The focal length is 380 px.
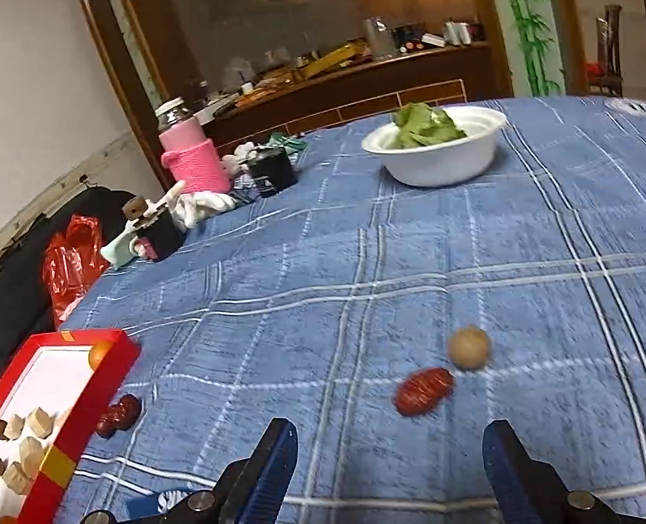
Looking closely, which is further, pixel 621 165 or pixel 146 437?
pixel 621 165

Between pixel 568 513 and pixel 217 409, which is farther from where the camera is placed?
pixel 217 409

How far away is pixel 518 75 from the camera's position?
3.325ft

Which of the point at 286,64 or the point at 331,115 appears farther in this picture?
the point at 286,64

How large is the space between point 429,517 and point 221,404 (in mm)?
145

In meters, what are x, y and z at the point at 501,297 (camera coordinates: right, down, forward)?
(0.105, 0.019, 0.206)

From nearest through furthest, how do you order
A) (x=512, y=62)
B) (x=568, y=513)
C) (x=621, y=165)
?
1. (x=568, y=513)
2. (x=621, y=165)
3. (x=512, y=62)

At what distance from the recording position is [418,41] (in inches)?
41.02

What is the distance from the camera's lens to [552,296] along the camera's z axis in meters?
0.19

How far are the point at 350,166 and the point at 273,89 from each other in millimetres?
954

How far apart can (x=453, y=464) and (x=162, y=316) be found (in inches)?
11.90

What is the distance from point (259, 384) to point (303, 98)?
1.15 meters

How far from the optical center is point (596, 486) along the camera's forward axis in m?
0.10

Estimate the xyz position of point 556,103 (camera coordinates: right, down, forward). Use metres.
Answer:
(0.336, -0.261, 0.467)

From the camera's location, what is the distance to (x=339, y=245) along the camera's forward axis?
1.050ft

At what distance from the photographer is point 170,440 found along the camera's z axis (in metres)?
0.21

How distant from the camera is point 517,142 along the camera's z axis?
1.289 ft

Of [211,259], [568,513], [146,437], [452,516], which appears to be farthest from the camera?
[211,259]

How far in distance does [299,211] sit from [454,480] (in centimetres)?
32.6

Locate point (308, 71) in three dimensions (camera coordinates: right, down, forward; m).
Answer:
(-0.074, -0.655, 1.193)

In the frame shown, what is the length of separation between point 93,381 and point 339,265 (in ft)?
0.74

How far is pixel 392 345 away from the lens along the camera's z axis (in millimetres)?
208

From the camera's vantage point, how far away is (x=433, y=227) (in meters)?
0.29
